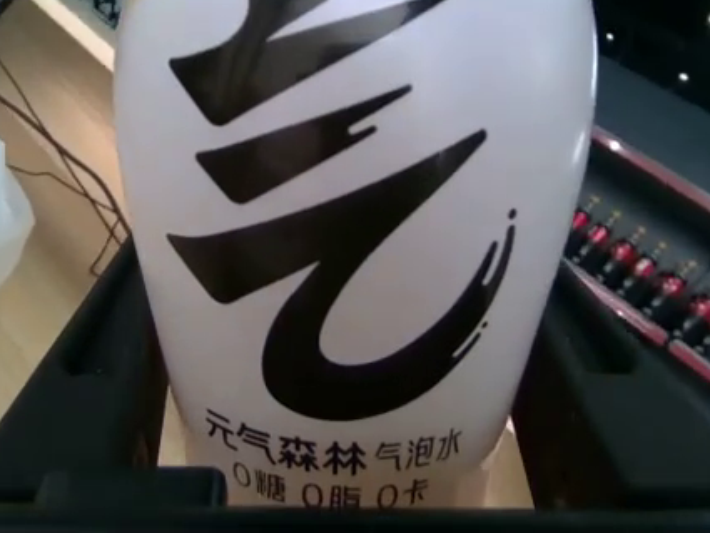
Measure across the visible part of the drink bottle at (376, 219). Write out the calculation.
True size: about 6.0 cm
Edge pixels: (131, 219), (567, 219)
Size in pixels = 567 - 131 = 436 px
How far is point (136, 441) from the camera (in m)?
0.079
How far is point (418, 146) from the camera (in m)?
0.062
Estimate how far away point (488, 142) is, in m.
0.063
